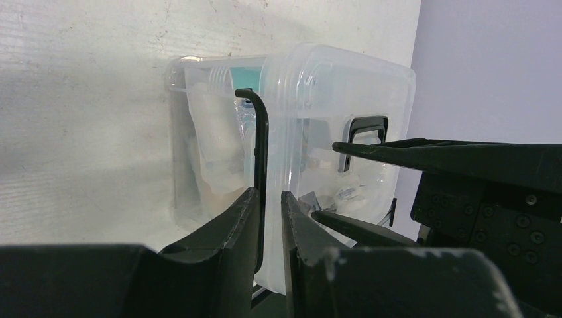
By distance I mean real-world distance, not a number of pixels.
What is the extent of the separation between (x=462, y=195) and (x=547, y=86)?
2.200 ft

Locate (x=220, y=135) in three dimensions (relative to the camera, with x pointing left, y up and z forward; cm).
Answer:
(4.8, 2.2, 23.3)

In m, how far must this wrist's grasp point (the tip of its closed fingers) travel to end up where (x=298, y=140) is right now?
0.036

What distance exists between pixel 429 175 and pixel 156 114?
0.212 meters

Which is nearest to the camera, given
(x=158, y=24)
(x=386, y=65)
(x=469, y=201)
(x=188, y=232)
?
(x=469, y=201)

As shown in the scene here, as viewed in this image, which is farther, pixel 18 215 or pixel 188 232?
pixel 188 232

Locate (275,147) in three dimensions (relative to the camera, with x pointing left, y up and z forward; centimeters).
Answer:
(0.2, 0.8, 16.0)

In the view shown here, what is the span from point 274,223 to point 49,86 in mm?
161

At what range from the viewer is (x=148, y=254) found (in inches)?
1.40

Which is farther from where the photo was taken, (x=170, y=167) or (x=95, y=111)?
(x=170, y=167)

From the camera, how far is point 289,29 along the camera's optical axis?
336 millimetres

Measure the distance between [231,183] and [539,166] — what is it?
0.196 m

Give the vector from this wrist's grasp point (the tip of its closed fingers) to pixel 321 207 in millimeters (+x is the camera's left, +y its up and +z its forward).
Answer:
(-36, -17, 64)

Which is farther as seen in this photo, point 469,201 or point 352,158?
point 352,158

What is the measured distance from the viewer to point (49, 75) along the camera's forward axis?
0.171 m

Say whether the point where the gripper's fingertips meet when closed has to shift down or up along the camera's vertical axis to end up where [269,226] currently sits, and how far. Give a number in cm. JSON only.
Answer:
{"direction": "down", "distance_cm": 2.3}

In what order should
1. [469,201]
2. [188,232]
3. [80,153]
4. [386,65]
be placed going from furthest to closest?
1. [188,232]
2. [386,65]
3. [80,153]
4. [469,201]

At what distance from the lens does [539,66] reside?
24.42 inches

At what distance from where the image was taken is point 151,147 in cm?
23.2

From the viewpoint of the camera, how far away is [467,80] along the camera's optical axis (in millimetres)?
706

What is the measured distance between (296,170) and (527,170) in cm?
11.2

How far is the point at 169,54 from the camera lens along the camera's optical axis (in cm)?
22.8

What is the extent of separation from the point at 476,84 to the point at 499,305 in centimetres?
83.6

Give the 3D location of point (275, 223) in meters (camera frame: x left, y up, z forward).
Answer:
(0.002, -0.037, 0.174)

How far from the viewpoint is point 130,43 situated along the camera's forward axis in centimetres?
20.3

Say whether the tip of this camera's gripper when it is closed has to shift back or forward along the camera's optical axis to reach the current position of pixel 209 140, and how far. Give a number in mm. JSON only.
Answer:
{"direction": "forward", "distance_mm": 82}

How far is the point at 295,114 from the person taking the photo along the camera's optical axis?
0.155 metres
